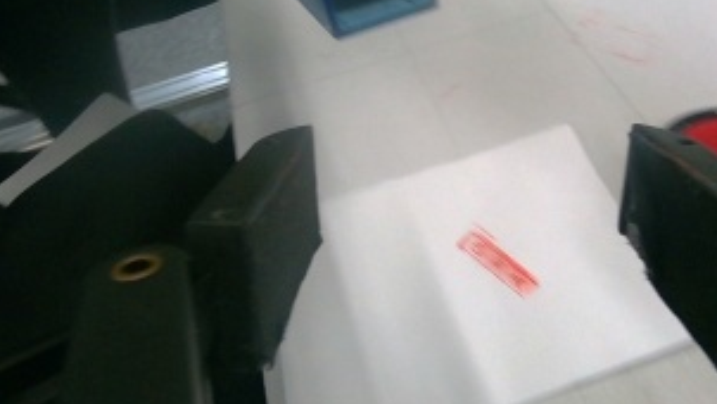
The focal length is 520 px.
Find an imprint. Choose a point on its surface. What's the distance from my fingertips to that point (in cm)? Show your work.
Where the fingertips would meet: pixel (465, 162), depth ≈ 11.2 cm
Imprint: pixel (497, 260), depth ≈ 21.6 cm
Forward = object depth − fingertip depth = 21.6 − 11.2 = 10.4 cm
Right of the fingertips ≈ 2.2 cm
Down from the fingertips ≈ 4.7 cm
Straight-line distance = √(forward² + right² + down²) = √(10.4² + 2.2² + 4.7²) = 11.6 cm
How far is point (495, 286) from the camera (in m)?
0.21
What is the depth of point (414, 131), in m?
0.27
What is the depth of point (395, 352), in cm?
19.6
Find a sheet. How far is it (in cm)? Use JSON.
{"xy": [540, 324], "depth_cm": 19.7}
